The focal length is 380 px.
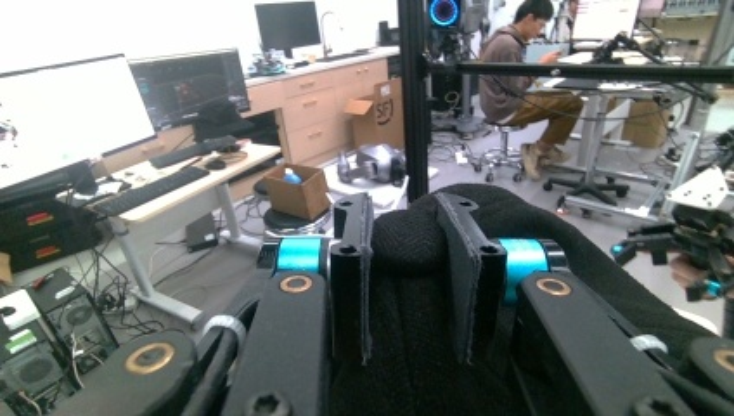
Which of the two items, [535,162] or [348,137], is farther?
[348,137]

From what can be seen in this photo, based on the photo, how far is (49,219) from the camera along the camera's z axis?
2266 millimetres

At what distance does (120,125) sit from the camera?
5.220 feet

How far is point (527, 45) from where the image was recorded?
2895 mm

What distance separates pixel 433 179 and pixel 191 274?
1.785m

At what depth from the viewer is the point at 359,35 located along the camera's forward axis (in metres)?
3.792

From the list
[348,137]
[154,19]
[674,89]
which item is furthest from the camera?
[348,137]

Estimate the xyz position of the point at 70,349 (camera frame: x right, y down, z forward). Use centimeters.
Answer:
(-115.8, 54.9, 145.1)

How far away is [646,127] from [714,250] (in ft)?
10.585

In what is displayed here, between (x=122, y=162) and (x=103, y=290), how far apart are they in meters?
0.686

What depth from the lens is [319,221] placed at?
165.6cm

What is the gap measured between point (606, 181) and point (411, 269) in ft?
9.445

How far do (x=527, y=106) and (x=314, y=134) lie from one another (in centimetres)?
167.7

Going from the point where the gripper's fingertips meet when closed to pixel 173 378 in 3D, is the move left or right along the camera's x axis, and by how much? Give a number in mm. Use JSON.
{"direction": "left", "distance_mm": 36}

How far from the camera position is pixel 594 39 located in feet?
9.130

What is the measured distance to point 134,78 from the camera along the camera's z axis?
160.9cm

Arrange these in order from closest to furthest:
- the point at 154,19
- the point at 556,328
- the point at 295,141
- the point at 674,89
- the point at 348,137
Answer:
the point at 556,328, the point at 674,89, the point at 154,19, the point at 295,141, the point at 348,137

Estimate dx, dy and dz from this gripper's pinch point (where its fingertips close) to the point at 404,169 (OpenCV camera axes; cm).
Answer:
(26.1, -29.5, 265.1)

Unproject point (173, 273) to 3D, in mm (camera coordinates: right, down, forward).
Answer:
(-1088, 364, 2104)

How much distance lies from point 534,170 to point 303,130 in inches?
71.51

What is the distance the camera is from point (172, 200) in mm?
1463

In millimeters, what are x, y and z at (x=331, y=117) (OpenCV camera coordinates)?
(-314, -798, 3292)

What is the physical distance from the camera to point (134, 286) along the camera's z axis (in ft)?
6.374

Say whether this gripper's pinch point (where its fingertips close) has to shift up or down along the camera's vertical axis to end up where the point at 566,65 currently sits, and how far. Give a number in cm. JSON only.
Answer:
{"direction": "up", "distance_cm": 46.0}

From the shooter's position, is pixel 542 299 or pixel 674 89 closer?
pixel 542 299

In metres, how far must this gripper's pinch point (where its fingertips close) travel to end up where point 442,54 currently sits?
1.575

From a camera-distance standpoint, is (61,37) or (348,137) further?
(348,137)
